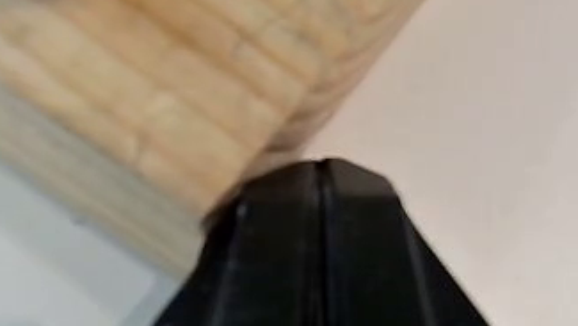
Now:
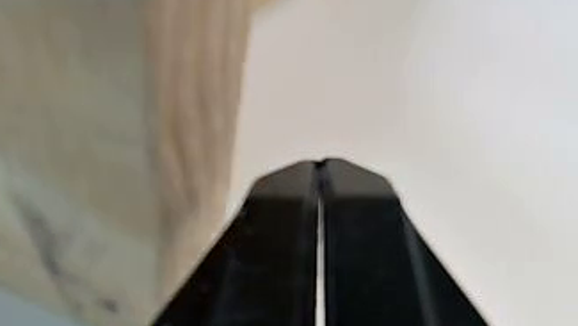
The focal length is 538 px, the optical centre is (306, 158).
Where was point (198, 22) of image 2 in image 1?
moved
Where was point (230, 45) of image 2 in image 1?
moved
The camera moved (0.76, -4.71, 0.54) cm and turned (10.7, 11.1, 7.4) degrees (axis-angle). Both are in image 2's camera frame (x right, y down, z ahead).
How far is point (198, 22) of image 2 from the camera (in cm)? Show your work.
In image 1: it moved, so can't triangulate
Depth by eye ≈ 7.3 cm
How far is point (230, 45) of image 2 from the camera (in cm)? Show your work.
In image 1: it moved, so can't triangulate
Depth by eye ≈ 8.2 cm
